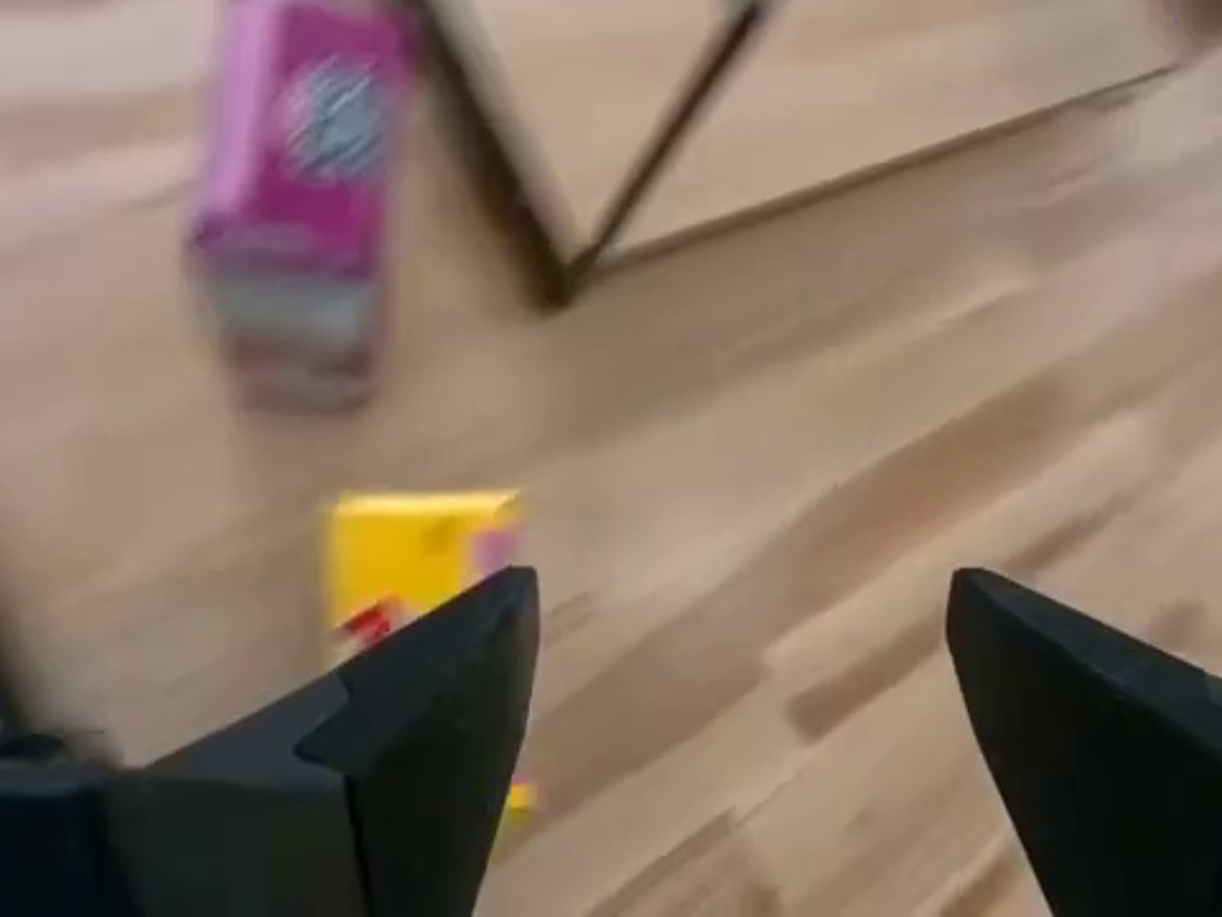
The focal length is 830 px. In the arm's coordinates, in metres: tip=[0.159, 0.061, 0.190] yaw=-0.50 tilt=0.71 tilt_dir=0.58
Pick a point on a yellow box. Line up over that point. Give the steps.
Yellow box: at (426, 574)
Going straight down, the gripper lands at: (491, 659)
Error right in the image ≈ -0.034 m
Error up in the image ≈ 0.014 m
Image right, in the arm's axes = (cos(yaw), sin(yaw)) = (cos(-0.50), sin(-0.50)) = (0.878, -0.479)
Image up, in the arm's axes = (-sin(yaw), cos(yaw)) = (0.479, 0.878)
Move = error right × image right + error up × image up = -0.034 × (0.878, -0.479) + 0.014 × (0.479, 0.878) = (-0.023, 0.029) m
Target = tip + move = (0.159, 0.061) + (-0.023, 0.029) = (0.136, 0.090) m
Length of the move = √((-0.023)² + 0.029²) = 0.037 m
Lined up to begin with (within 0.02 m)? 0.037 ≥ 0.02, so no
